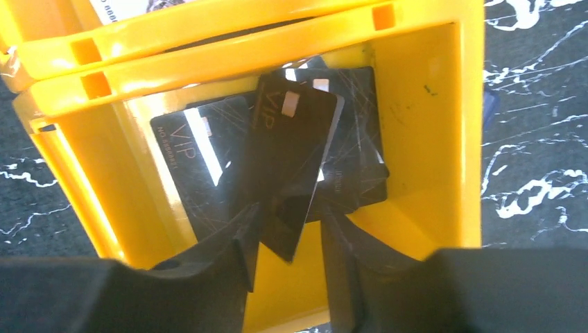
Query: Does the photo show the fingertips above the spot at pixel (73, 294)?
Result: yes
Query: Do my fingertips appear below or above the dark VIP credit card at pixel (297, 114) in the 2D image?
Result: below
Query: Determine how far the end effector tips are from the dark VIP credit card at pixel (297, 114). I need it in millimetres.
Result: 46
